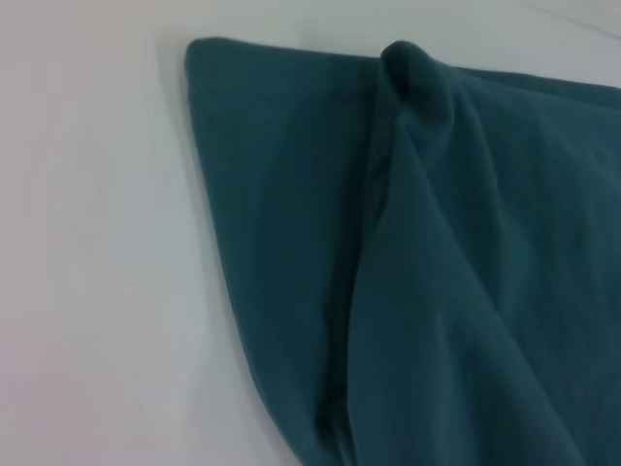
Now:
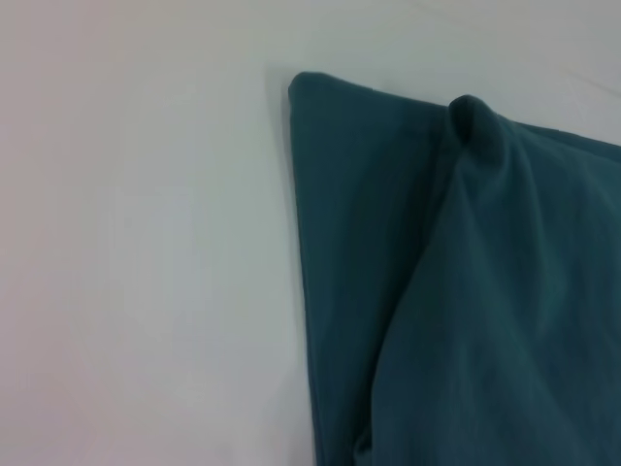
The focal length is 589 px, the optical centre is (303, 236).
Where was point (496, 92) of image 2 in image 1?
[434, 38]
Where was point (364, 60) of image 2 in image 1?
[275, 18]
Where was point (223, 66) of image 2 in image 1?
[100, 43]
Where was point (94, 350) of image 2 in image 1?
out of view
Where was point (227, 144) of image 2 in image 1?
[110, 134]
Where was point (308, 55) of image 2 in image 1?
[205, 19]
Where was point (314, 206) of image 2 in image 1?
[225, 194]
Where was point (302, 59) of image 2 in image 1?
[198, 25]
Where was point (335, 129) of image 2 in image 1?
[244, 101]
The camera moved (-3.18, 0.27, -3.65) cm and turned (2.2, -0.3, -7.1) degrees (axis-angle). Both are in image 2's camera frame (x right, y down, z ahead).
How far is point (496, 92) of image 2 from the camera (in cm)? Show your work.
Same point in image 1: (434, 38)
Lens distortion: small
Corrected for the turn = (434, 38) rotated by (-2.2, 0.3, 7.1) degrees = (458, 80)
Parallax in x = 458 - 496 = -38 px
Pixels from centre = 458 - 303 = 155 px
Depth = (focal length × move right - pixels from centre × move ahead) / parallax = (589 × (-3.18) - 155 × (-3.65)) / (-38) = (-1873.02 - (-565.75)) / (-38) = -1307.27 / (-38) = 34.4 cm
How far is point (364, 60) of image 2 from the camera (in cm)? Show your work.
Same point in image 1: (275, 18)
Lens distortion: small
Corrected for the turn = (275, 18) rotated by (-2.2, 0.3, 7.1) degrees = (304, 42)
Parallax in x = 304 - 364 = -60 px
Pixels from centre = 304 - 303 = 1 px
Depth = (focal length × move right - pixels from centre × move ahead) / parallax = (589 × (-3.18) - 1 × (-3.65)) / (-60) = (-1873.02 - (-3.65)) / (-60) = -1869.37 / (-60) = 31.2 cm
